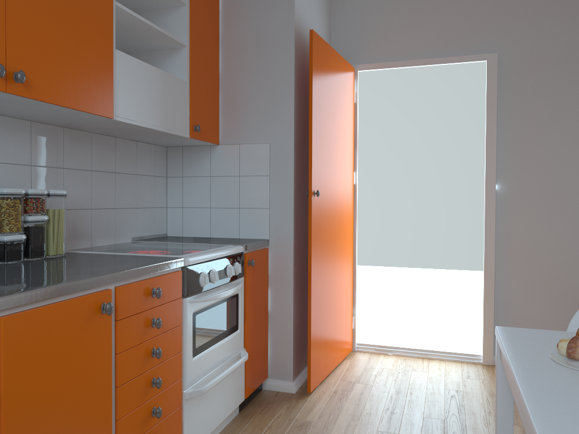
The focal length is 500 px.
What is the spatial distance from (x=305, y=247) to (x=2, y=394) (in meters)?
2.09

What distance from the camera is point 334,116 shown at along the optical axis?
3.13 metres

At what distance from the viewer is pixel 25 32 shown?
1.59 metres

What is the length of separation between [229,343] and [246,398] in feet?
1.57

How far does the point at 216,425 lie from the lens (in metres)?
2.24

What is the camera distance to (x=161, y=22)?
2.64m

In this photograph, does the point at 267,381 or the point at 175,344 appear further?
the point at 267,381

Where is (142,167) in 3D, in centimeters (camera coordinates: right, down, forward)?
(-75, -25, 284)

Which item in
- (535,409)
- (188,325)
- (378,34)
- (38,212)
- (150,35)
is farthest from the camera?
(378,34)

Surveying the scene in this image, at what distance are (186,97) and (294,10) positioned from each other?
0.80 meters

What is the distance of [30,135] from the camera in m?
2.07

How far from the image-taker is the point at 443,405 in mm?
2664

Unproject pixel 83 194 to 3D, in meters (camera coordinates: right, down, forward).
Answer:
(-0.91, -0.08, 2.38)

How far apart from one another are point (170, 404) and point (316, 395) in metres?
1.17

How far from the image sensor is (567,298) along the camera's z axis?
10.5 feet

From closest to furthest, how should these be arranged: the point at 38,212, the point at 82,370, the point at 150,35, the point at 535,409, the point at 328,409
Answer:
1. the point at 535,409
2. the point at 82,370
3. the point at 38,212
4. the point at 150,35
5. the point at 328,409

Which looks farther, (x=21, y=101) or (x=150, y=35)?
(x=150, y=35)

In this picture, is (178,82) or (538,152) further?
(538,152)

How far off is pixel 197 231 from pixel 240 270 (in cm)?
72

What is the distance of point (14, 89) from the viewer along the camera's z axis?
1.55m

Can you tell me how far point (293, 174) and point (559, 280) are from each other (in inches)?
74.0

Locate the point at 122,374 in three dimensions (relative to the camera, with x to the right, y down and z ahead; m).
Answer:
(-0.48, 0.51, 1.58)

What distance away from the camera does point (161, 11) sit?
8.66 feet
